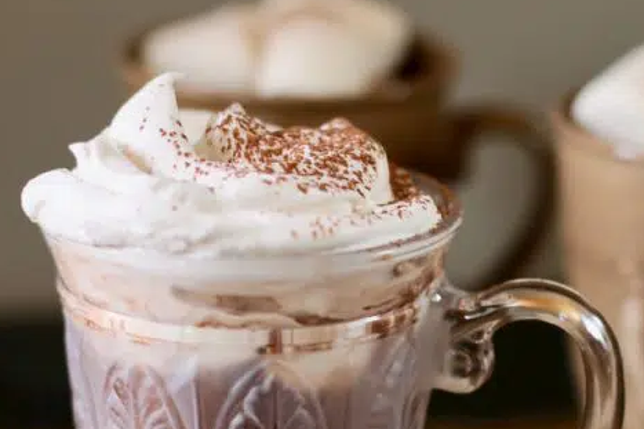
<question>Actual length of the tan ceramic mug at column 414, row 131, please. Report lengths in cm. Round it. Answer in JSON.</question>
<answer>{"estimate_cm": 12}</answer>
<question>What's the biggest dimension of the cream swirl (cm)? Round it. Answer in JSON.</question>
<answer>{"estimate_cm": 8}</answer>
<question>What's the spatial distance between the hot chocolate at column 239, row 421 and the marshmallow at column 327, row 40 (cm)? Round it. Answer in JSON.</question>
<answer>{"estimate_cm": 18}</answer>
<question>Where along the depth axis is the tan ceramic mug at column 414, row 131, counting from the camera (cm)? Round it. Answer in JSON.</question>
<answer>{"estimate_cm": 66}</answer>
